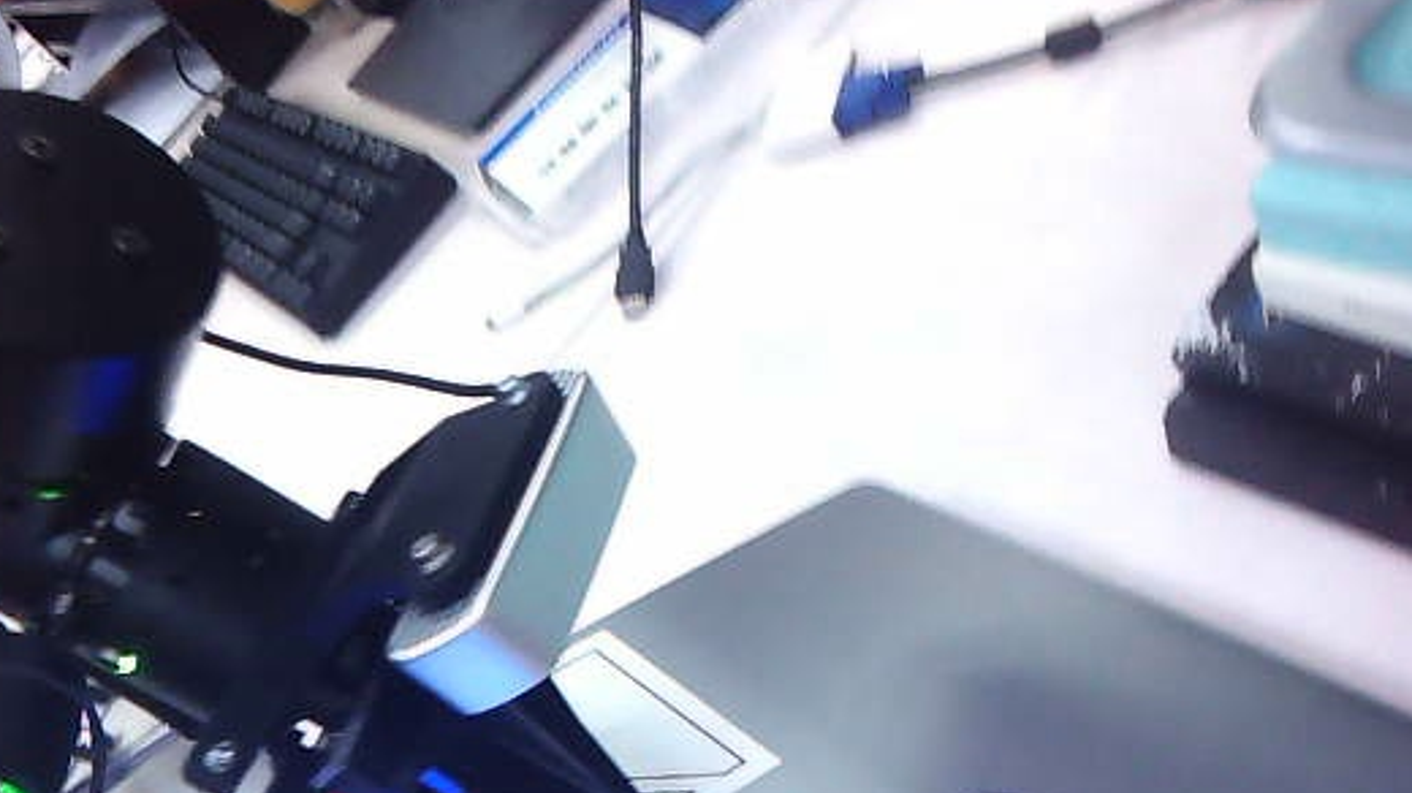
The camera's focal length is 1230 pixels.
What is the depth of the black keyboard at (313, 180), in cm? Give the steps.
Real span ≈ 13.2 cm
Edges: (243, 279), (352, 126)
Apparent span = √((352 - 243)² + (279 - 126)²) = 188 px
Distance = focal length × real span / apparent span = 1230 × 13.2 / 188 = 86.4 cm
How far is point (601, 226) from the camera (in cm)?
70.1
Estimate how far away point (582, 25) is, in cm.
84.2
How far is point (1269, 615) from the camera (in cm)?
38.4
